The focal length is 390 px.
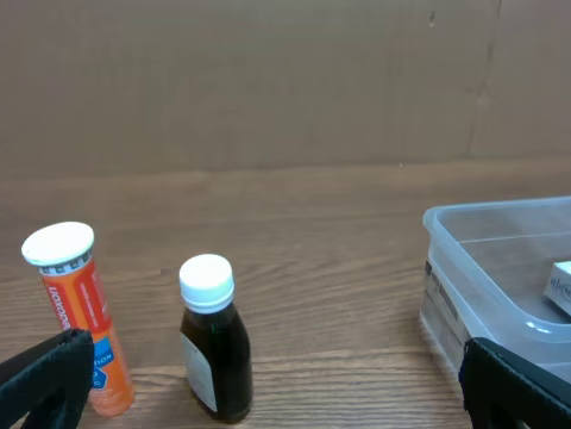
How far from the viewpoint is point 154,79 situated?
1.761 feet

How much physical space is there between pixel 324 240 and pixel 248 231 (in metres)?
0.089

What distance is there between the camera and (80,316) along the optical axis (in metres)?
0.204

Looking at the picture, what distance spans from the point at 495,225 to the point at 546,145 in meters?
0.459

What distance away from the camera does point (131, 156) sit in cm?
58.5

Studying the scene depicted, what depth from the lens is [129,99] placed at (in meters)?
0.546

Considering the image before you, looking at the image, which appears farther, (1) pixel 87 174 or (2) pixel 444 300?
(1) pixel 87 174

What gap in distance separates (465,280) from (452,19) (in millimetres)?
443

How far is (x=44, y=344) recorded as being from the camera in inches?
3.13

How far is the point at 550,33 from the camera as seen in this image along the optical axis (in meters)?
0.572

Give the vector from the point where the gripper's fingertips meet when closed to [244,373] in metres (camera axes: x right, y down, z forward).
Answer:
(-0.022, 0.063, 0.140)

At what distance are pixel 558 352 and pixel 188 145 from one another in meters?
0.511

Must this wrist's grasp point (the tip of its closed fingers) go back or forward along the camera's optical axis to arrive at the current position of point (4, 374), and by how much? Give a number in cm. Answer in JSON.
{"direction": "back", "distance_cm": 2.8}

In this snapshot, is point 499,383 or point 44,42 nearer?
point 499,383

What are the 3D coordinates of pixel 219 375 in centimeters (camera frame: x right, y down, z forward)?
(-3.9, 9.6, 22.7)

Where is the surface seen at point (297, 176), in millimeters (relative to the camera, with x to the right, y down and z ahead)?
(18, -57, 589)

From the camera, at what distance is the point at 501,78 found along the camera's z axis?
0.595 metres

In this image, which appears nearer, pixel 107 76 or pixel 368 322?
pixel 368 322

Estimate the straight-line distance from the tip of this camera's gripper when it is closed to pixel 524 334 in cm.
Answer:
18.2

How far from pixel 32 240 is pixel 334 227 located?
0.329 metres

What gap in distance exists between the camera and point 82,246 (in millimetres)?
196

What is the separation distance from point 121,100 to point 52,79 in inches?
3.67

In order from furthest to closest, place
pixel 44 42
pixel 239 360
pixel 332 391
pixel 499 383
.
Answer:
pixel 44 42, pixel 332 391, pixel 239 360, pixel 499 383

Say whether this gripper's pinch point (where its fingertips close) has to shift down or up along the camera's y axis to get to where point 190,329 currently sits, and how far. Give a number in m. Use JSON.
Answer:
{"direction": "down", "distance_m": 0.033}

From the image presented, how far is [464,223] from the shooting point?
301 millimetres

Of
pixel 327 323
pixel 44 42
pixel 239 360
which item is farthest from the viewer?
pixel 44 42

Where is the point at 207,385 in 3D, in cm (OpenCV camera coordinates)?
(-4.9, 10.6, 23.8)
